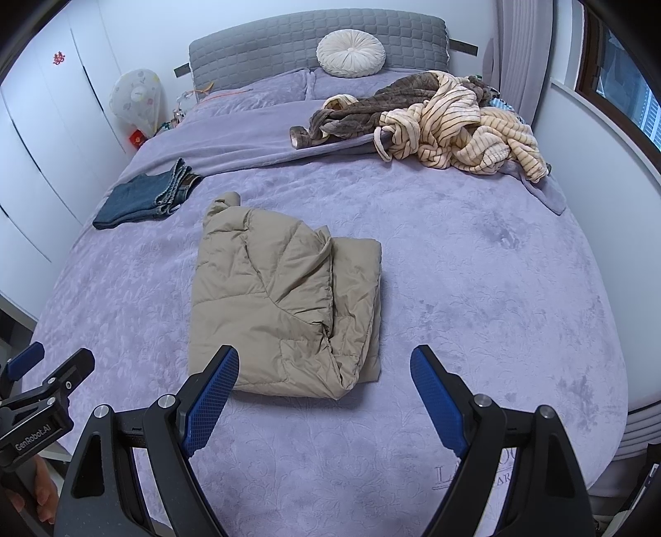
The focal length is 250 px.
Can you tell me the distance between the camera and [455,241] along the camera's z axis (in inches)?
18.39

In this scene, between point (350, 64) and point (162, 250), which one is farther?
point (350, 64)

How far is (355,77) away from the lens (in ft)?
3.306

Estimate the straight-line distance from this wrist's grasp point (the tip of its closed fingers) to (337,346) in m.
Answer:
0.196

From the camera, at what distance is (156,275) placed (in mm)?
487

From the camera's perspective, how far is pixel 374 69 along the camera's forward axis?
0.974m

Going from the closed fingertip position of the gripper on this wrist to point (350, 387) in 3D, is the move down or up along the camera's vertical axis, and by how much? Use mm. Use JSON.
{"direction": "down", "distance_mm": 85}

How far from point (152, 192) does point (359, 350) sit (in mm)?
773

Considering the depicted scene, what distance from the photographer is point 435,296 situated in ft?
1.350

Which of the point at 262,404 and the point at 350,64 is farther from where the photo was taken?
the point at 350,64

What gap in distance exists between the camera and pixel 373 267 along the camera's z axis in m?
0.360

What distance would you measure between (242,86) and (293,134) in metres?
0.976

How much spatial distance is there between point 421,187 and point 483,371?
1.466ft

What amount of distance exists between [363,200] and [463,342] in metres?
0.368

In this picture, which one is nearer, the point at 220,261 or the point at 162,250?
the point at 220,261

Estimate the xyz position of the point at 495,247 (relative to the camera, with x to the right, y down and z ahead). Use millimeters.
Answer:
(365, -74, 452)

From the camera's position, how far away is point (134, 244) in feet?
1.828

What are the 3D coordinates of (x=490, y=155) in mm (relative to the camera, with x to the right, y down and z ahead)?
(444, -338, 514)

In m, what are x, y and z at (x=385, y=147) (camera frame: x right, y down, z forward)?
(0.165, -0.364, 0.605)

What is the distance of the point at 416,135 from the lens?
0.524 m

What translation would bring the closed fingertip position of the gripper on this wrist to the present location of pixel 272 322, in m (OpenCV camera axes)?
(-0.068, 0.016, 0.188)

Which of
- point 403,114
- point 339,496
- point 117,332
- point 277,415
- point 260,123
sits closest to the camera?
point 339,496

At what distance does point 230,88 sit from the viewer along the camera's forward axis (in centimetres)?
118.4

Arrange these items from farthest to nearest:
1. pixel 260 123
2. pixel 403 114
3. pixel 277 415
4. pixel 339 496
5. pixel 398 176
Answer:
pixel 260 123
pixel 398 176
pixel 403 114
pixel 277 415
pixel 339 496

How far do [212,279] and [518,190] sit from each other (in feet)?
2.589

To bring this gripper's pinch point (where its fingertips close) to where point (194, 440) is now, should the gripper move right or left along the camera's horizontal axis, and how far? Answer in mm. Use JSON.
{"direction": "left", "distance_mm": 45}

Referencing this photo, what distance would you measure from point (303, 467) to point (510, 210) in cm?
69.9
